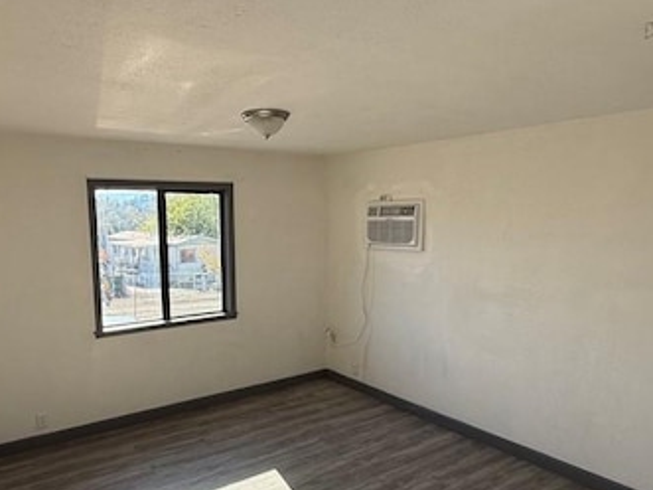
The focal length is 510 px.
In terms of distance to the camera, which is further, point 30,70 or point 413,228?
point 413,228

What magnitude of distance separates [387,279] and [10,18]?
341 centimetres

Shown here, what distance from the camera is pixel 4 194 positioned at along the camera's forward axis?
10.6 ft

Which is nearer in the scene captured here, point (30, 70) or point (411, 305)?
point (30, 70)

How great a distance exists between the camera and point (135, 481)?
3.03 m

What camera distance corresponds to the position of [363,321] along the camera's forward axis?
4.63 m

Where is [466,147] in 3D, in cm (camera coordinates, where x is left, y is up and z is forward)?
(-97, 67, 375)

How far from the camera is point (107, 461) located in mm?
3262

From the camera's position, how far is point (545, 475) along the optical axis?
10.7 feet

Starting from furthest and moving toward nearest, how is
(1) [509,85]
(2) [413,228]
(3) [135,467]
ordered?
(2) [413,228], (3) [135,467], (1) [509,85]

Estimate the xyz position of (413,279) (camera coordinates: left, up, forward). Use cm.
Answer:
(-68, -30, 418)

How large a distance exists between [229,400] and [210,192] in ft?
5.94

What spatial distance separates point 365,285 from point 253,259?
1.03 m

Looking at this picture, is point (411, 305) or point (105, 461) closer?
point (105, 461)

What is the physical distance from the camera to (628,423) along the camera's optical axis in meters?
2.97

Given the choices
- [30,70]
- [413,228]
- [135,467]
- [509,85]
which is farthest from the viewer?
[413,228]

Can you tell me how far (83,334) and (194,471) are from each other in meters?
1.30

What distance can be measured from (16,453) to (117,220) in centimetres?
179

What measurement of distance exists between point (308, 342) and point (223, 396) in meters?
1.00

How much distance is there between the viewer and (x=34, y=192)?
3363 millimetres

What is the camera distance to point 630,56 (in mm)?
1991

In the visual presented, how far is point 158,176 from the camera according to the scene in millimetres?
3912

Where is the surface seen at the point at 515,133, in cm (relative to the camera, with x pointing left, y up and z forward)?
(-121, 70, 347)
